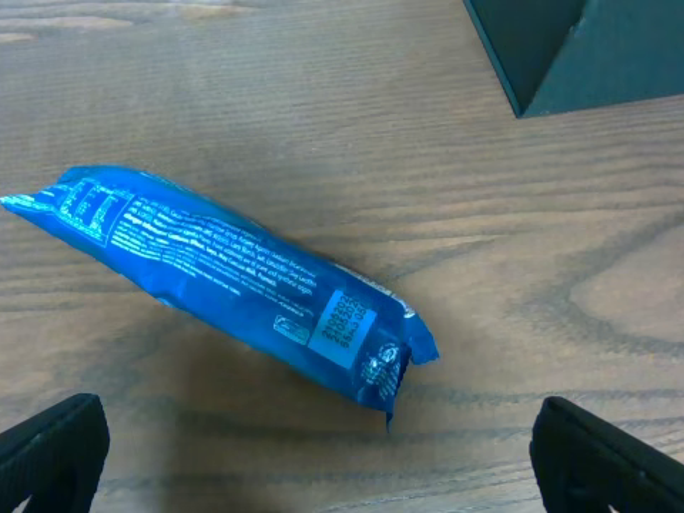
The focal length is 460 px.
1. What's the distance to the surface at (480, 394) from the camera position? No need to be exact.
20 centimetres
2. What's the distance to the surface at (386, 154) from the camera position? No need to be exact.
24 centimetres
3. What's the distance to the surface at (439, 120) from the camera position? No need to be exact.
25 centimetres
4. What's the distance to the surface at (113, 413) from the camera position? No need to be exact.
18 centimetres
5. What's the distance to the surface at (499, 307) from the camera position? No need to be exact.
21 centimetres
